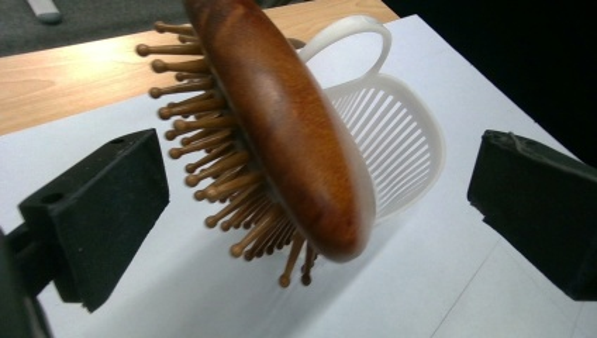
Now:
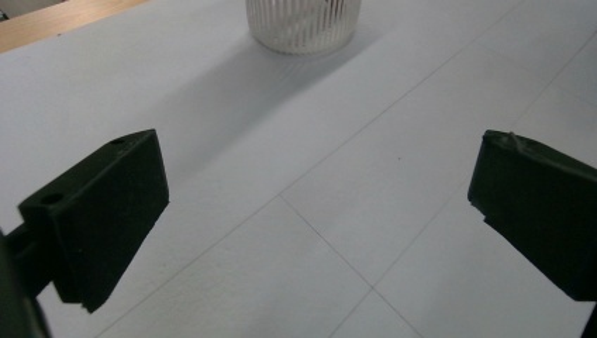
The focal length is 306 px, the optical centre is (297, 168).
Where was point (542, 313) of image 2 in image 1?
out of view
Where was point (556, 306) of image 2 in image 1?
out of view
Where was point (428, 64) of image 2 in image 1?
[452, 282]
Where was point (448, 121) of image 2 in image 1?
out of view
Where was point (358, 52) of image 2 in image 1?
[373, 253]
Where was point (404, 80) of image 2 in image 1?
[426, 314]
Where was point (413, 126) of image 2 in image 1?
out of view
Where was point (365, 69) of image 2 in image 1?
[380, 289]
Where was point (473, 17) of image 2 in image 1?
hidden
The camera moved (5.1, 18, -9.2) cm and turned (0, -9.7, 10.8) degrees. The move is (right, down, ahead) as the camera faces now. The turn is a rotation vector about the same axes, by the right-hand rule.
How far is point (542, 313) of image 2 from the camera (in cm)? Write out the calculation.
Same point in image 1: out of view, so can't triangulate
Estimated depth ≈ 19.5 cm
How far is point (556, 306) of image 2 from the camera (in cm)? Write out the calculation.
Same point in image 1: out of view, so can't triangulate
Estimated depth ≈ 19.8 cm
